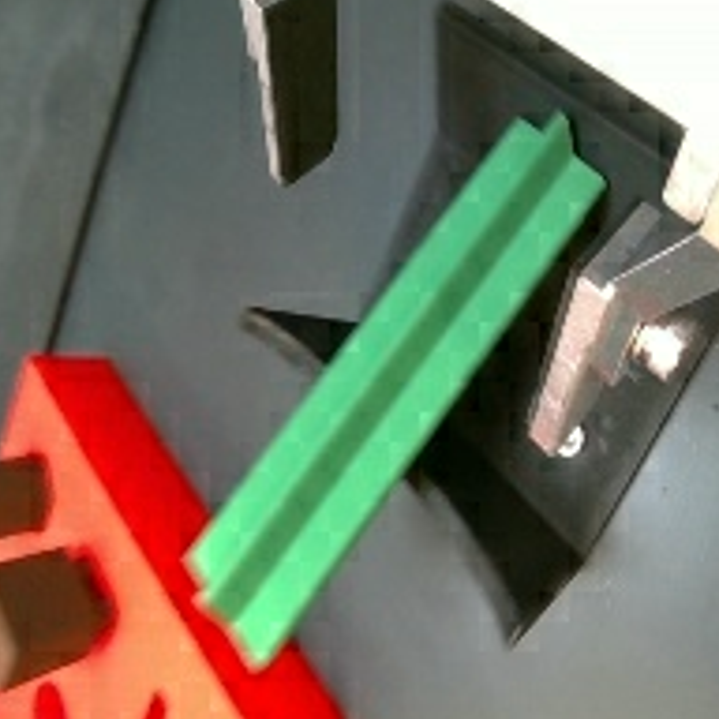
What's the distance between the spot at (x=410, y=601) and the spot at (x=162, y=619)? I need it in cm. Answer in JSON.

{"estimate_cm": 11.3}

From the camera's point of view, is the spot at (x=162, y=619) more than 50 cm away? Answer in JSON.

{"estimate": false}

What's the depth to the spot at (x=76, y=694)? I need it in cm. Answer in JSON.

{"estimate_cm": 30.5}

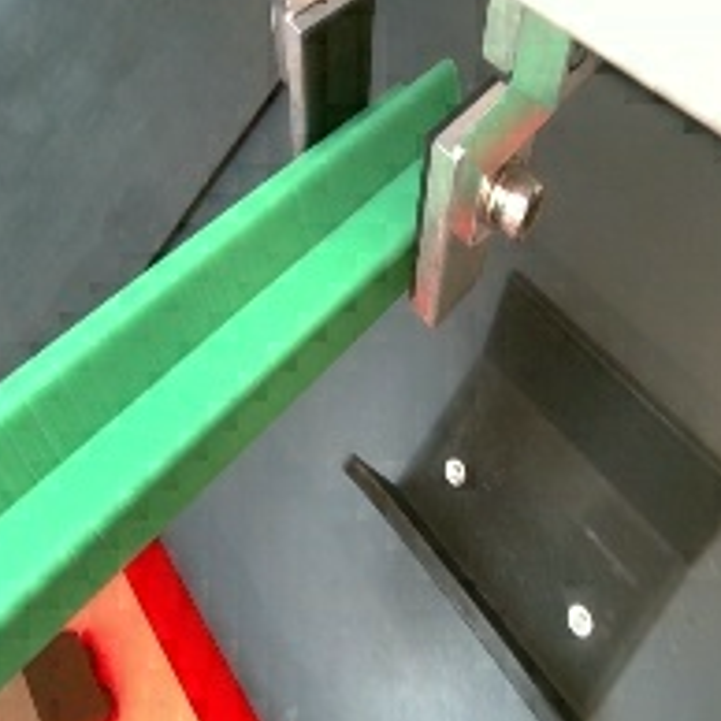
What's the distance between the spot at (x=473, y=202) and the spot at (x=663, y=711)? I need it in cm. Answer in JSON.

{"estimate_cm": 22.1}

From the camera's point of view, is the spot at (x=358, y=395) more than 60 cm away? Answer in JSON.

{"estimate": false}

What's the depth to the spot at (x=589, y=700)? I need it in cm. Answer in JSON.

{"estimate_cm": 26.0}

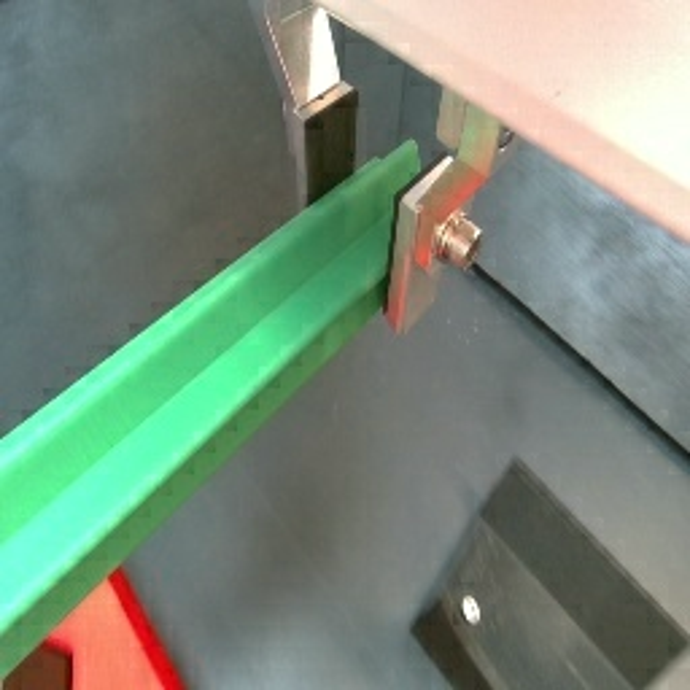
What's the distance between the spot at (x=505, y=634) and the spot at (x=421, y=292)? I need it in cm. Answer in JSON.

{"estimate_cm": 21.0}

From the camera's point of view, is the spot at (x=319, y=87) more than 22 cm away? Answer in JSON.

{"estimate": false}

What's the depth to the spot at (x=106, y=171)? I need it in cm. Answer in JSON.

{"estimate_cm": 28.4}

